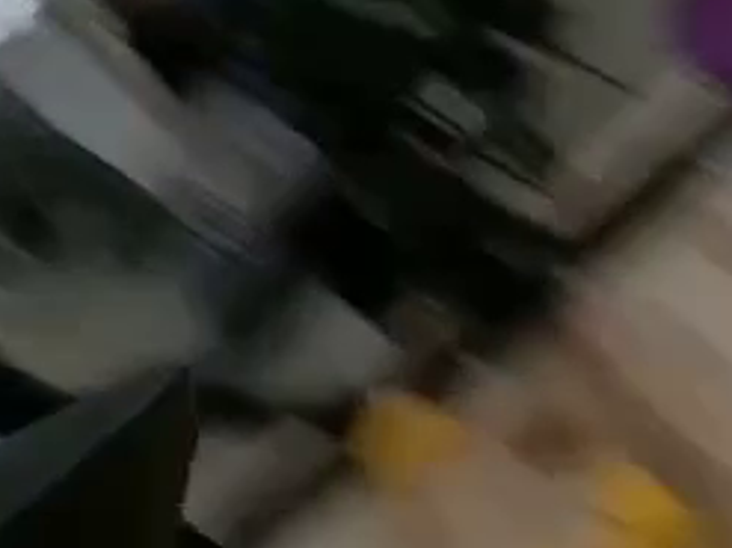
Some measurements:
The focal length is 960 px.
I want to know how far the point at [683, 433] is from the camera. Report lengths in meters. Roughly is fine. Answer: Roughly 0.58 meters from the viewpoint.
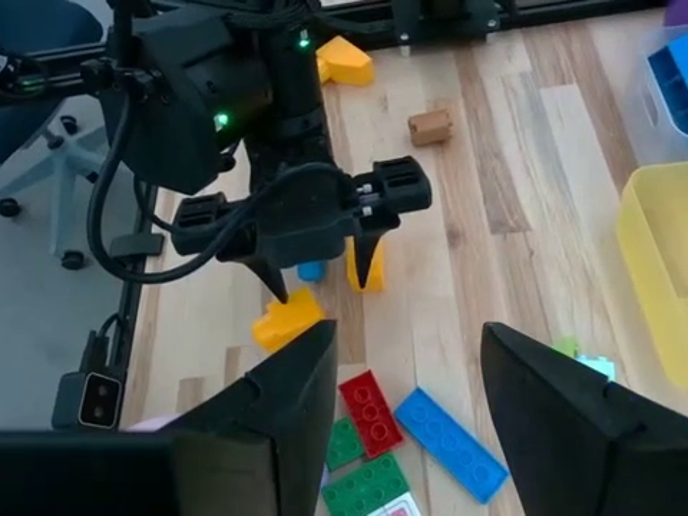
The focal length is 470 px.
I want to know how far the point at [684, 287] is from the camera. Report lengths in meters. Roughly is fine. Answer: Roughly 0.40 meters from the viewpoint.
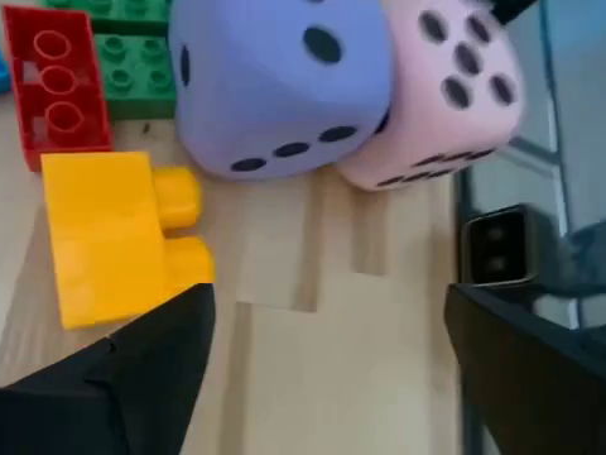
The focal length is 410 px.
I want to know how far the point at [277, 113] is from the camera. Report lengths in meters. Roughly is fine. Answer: Roughly 0.15 meters from the viewpoint.
